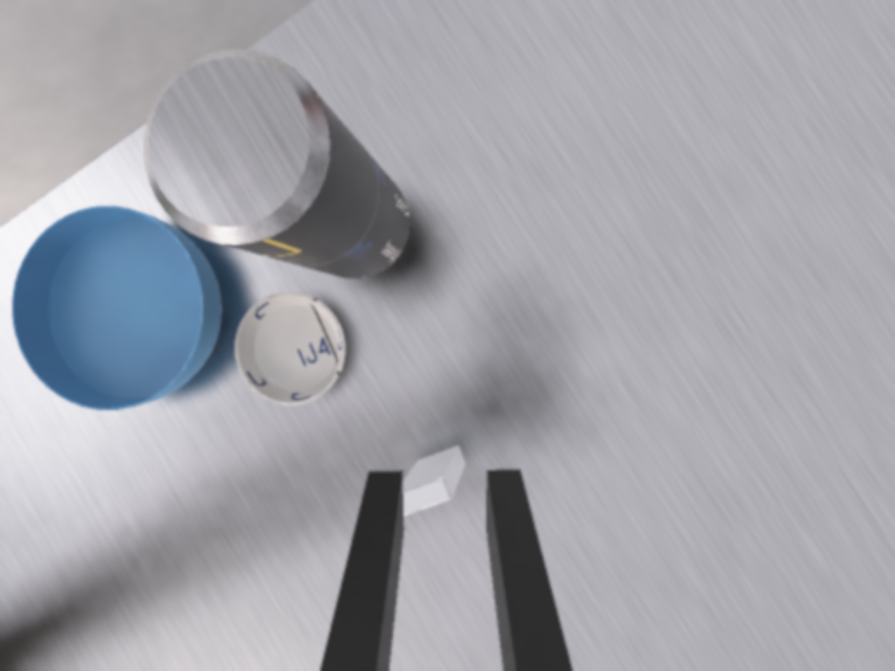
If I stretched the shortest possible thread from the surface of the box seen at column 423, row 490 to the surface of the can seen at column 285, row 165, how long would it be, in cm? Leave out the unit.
8.9
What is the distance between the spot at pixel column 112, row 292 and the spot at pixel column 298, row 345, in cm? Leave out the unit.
9.6
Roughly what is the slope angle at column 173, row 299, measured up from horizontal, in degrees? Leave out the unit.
0
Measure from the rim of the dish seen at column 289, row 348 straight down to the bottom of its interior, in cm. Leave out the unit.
0.8
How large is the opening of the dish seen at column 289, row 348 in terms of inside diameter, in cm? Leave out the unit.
5.1
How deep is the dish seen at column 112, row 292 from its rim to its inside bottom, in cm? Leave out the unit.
2.0
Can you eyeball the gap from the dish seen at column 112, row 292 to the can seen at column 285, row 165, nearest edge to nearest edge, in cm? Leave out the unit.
4.4
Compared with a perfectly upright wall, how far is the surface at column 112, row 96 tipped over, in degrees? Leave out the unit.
0
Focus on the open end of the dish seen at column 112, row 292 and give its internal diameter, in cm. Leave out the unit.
9.2
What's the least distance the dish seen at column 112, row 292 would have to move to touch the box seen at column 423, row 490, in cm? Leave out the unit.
11.1
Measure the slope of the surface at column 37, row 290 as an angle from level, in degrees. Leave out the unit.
83
